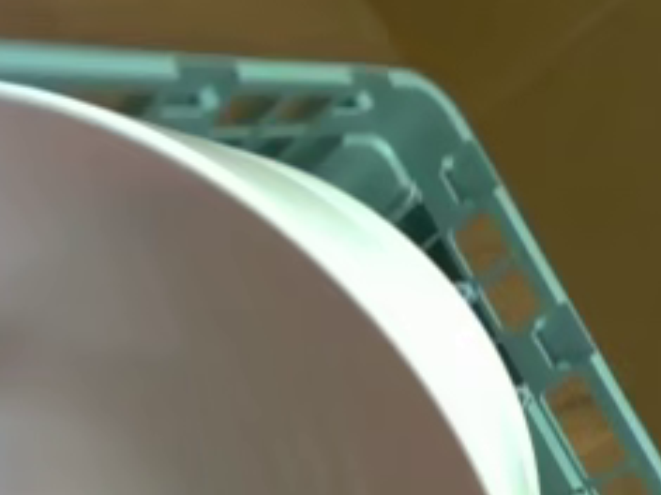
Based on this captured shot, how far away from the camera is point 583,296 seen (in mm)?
614

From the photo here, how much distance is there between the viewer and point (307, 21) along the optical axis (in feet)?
2.094

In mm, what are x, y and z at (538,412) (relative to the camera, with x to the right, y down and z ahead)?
(104, 82, 443)

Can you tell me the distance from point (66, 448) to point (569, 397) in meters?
0.326

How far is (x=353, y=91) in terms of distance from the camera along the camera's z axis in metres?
0.441

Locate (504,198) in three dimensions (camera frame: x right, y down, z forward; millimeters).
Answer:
(88, -25, 454)

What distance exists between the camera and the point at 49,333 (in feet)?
0.492

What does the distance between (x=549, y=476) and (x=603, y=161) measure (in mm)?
241

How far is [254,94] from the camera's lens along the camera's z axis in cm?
40.3

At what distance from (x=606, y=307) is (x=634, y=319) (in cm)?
2.2

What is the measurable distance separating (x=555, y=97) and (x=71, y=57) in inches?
14.41

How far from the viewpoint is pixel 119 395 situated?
0.154 metres

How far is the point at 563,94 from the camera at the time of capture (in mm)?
605

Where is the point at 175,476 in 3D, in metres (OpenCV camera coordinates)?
(-0.024, 0.037, 0.155)

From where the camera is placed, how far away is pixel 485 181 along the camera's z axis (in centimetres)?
46.2

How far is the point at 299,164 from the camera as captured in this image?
47.3 cm
